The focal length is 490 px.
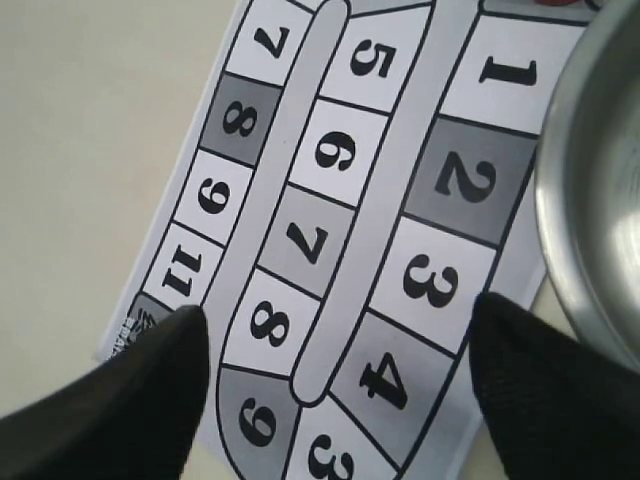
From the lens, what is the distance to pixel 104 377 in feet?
0.267

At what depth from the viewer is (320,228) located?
23.9 cm

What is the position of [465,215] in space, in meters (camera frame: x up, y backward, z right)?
(0.002, -0.203, 0.060)

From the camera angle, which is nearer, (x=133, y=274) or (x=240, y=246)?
(x=240, y=246)

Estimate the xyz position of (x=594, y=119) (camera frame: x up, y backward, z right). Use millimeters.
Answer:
(32, -160, 89)

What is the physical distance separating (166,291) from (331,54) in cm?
16.1

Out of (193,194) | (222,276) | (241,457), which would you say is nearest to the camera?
(241,457)

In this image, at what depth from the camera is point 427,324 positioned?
0.666ft

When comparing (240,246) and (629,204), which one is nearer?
(629,204)

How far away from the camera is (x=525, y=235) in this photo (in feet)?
0.621

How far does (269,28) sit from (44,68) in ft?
0.732

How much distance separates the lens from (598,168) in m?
0.169

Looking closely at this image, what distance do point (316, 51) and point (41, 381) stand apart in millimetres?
274

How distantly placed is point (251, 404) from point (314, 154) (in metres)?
0.127

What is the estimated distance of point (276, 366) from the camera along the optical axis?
9.35 inches

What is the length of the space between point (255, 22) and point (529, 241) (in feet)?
0.642

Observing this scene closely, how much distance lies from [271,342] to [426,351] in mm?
78

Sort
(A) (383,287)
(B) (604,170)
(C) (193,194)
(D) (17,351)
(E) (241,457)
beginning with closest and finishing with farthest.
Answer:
1. (B) (604,170)
2. (A) (383,287)
3. (E) (241,457)
4. (C) (193,194)
5. (D) (17,351)

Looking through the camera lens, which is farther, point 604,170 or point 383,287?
point 383,287

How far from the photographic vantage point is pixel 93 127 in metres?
0.349

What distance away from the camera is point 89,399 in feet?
0.242

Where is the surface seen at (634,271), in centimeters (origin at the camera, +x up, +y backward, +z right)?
(-1.7, -16.8, 10.6)

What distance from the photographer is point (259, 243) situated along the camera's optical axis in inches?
10.11
